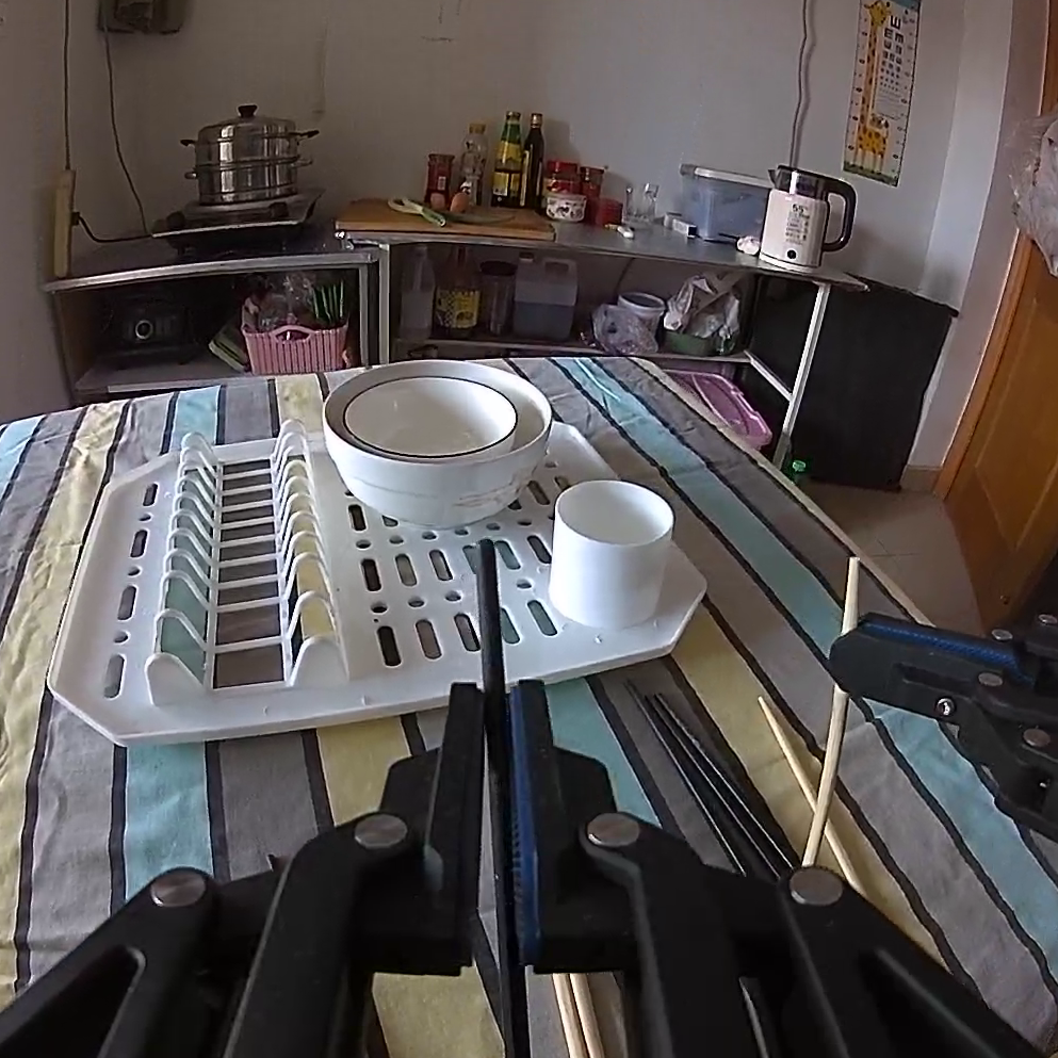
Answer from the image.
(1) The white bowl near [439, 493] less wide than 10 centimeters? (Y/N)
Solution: N
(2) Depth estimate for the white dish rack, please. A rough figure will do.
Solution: 38 centimeters
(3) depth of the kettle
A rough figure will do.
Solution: 123 centimeters
